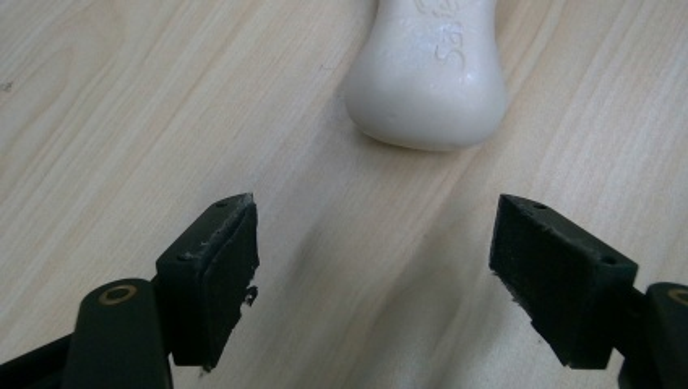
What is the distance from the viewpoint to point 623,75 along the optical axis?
0.13m

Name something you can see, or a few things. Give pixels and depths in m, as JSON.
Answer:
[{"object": "soap", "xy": [425, 73], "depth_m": 0.104}]

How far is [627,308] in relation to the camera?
0.07 m

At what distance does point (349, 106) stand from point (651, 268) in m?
0.12

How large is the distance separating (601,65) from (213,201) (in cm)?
15.7

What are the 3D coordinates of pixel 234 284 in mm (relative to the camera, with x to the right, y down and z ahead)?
(-25, 21, 81)

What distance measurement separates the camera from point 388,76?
0.11 meters

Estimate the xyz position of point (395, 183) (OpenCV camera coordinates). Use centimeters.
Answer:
(1.9, -0.4, 13.1)

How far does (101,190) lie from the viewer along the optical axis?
0.14m

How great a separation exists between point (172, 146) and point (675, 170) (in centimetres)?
18.7

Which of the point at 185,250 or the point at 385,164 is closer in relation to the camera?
the point at 185,250

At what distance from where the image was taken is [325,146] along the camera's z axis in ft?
0.45

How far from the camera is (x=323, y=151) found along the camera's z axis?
5.33 inches

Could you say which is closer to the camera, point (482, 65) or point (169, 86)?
point (482, 65)

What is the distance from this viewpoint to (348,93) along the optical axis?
11.6cm

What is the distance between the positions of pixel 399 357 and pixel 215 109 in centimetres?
11.7

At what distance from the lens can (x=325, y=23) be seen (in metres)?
0.15

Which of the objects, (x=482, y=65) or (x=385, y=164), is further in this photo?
(x=385, y=164)
